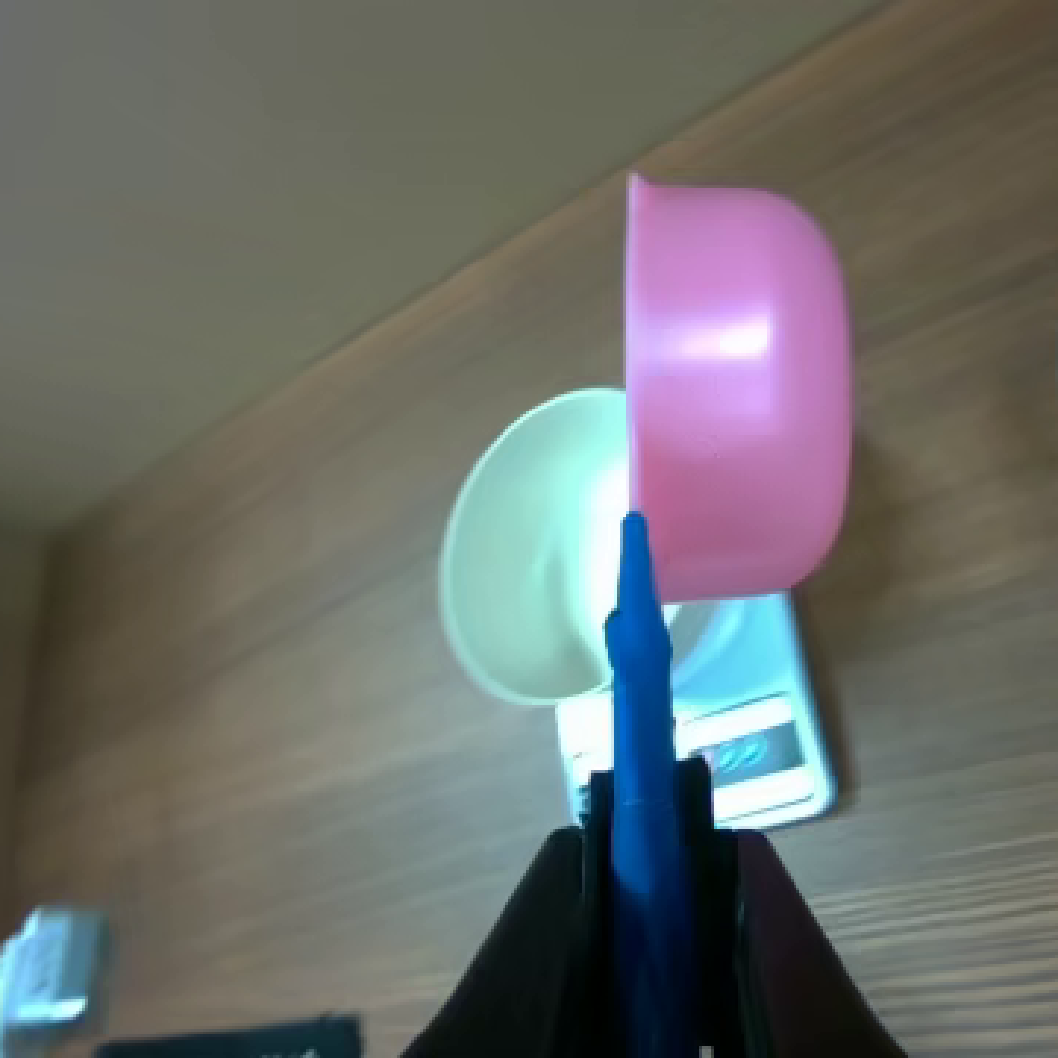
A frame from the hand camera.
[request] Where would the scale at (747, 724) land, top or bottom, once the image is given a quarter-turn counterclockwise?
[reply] top
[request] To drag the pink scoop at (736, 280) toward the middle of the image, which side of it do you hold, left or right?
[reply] left
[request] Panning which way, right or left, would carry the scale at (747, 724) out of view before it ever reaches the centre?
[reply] left
